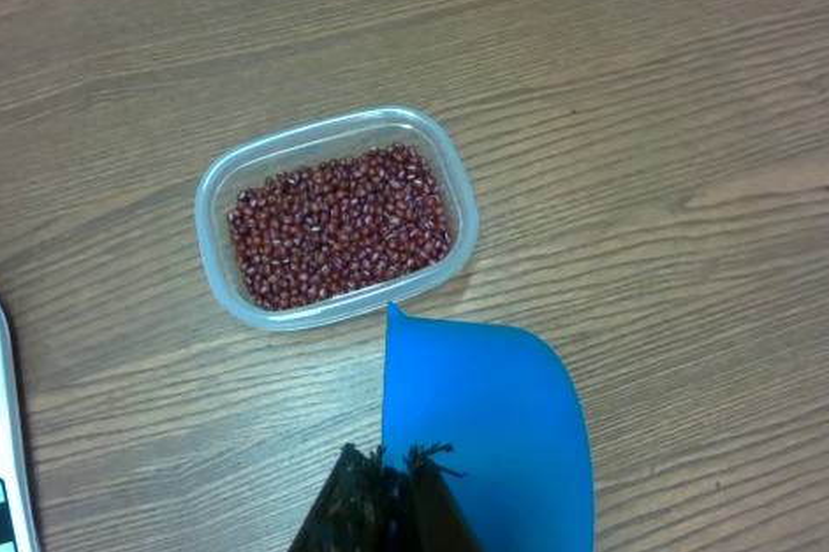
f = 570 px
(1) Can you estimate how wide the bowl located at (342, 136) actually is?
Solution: 6.4 inches wide.
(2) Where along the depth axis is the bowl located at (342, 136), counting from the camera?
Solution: Close to 14.1 inches.
